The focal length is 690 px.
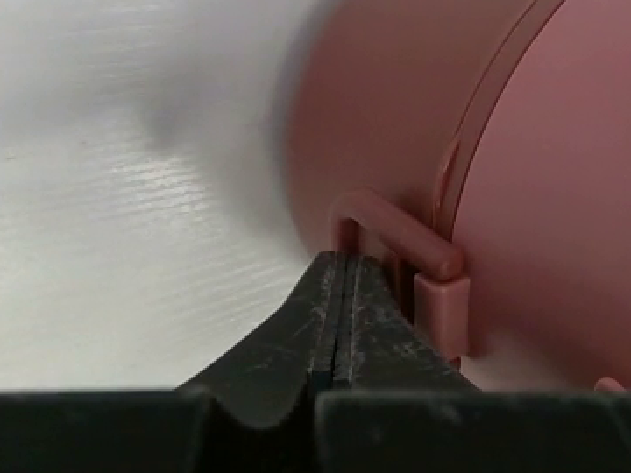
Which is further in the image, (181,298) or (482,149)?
(181,298)

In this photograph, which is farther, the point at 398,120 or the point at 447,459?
the point at 398,120

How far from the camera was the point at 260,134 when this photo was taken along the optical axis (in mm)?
217

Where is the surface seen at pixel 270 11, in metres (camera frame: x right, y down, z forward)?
(-0.013, -0.067, 0.203)

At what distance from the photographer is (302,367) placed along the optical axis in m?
0.087

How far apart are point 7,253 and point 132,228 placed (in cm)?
3.4

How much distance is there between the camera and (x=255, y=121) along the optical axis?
0.705ft

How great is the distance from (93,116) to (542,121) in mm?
123

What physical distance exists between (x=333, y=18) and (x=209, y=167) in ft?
0.195

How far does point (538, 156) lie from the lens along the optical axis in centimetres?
12.4

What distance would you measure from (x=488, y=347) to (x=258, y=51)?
116mm

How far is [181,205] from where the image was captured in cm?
21.4

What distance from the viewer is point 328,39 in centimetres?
20.0

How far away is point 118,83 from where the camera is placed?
0.191 metres

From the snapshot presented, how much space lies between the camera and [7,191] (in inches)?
7.43

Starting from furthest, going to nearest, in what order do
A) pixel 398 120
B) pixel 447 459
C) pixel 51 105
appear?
1. pixel 51 105
2. pixel 398 120
3. pixel 447 459

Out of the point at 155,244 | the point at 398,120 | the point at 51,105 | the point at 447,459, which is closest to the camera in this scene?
the point at 447,459

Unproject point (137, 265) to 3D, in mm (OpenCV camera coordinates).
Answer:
(-54, 8, 214)

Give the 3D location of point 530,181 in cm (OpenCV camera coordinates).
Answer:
(4.0, -1.0, 12.5)

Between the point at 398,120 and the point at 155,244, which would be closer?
the point at 398,120

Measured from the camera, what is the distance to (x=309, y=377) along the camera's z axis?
0.083m

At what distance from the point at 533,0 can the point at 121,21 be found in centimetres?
10.9

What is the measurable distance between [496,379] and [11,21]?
5.66 inches
